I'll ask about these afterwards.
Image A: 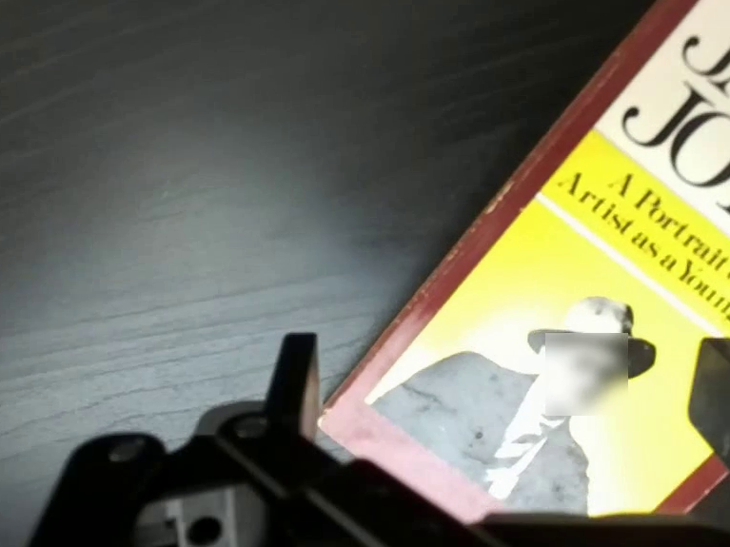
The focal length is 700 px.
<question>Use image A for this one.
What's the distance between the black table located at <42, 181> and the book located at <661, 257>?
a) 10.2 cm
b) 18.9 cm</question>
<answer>b) 18.9 cm</answer>
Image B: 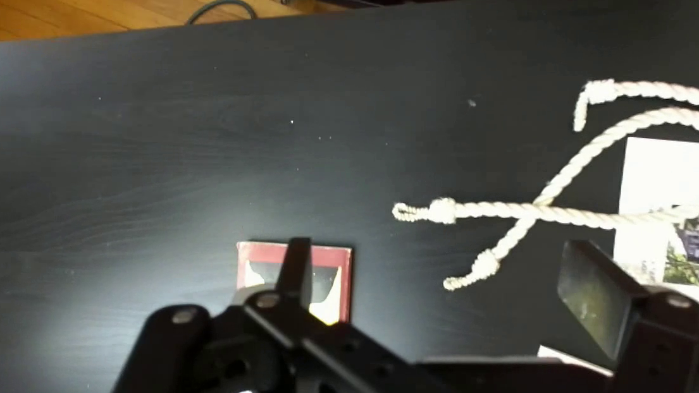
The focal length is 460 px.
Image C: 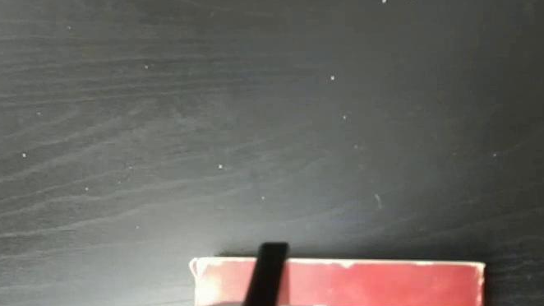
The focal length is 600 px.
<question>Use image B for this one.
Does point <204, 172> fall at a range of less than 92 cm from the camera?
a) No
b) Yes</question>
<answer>b) Yes</answer>
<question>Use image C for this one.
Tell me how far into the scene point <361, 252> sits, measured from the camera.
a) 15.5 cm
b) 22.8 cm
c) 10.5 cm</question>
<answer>b) 22.8 cm</answer>
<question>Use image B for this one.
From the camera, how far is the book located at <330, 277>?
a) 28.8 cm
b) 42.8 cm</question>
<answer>b) 42.8 cm</answer>
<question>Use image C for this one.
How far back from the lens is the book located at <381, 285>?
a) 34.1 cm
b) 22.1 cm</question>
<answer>b) 22.1 cm</answer>
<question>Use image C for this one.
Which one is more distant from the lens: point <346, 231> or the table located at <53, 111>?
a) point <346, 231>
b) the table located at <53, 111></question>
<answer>b) the table located at <53, 111></answer>
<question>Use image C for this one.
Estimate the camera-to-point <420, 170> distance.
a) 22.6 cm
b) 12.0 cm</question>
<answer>a) 22.6 cm</answer>
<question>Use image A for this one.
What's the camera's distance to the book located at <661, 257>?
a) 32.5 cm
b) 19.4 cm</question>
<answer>b) 19.4 cm</answer>
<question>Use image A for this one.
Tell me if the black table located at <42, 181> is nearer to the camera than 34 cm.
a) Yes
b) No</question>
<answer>a) Yes</answer>
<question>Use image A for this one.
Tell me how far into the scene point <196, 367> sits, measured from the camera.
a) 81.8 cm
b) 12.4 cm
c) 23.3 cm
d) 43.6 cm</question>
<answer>c) 23.3 cm</answer>
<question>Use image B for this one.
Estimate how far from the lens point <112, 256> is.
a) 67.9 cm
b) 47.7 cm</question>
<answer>b) 47.7 cm</answer>
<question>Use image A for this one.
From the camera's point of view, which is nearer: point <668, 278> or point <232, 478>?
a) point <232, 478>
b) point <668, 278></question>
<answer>a) point <232, 478></answer>
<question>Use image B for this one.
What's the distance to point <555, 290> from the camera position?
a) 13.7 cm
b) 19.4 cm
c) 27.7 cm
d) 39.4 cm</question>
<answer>d) 39.4 cm</answer>
